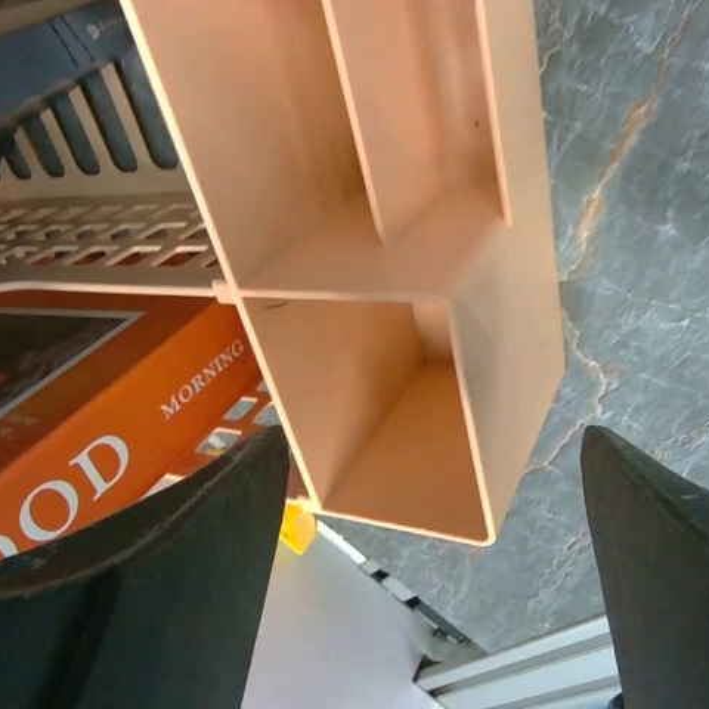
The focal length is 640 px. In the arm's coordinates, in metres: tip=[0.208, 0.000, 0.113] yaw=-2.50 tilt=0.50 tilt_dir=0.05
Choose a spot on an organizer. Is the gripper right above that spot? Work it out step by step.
Organizer: at (343, 210)
Going straight down, the gripper lands at: (480, 367)
Offset right in the picture ≈ -0.058 m
Offset up in the picture ≈ 0.024 m
Picture right, in the arm's axes = (cos(yaw), sin(yaw)) = (cos(-2.50), sin(-2.50)) = (-0.801, -0.598)
Picture up, in the arm's axes = (-sin(yaw), cos(yaw)) = (0.598, -0.801)
Move = offset right × picture right + offset up × picture up = -0.058 × (-0.801, -0.598) + 0.024 × (0.598, -0.801) = (0.061, 0.015) m
Target = tip + move = (0.208, 0.000) + (0.061, 0.015) = (0.269, 0.015) m
Length of the move = √(0.061² + 0.015²) = 0.063 m
Lined up (within 0.02 m)? 0.063 ≥ 0.02, so no
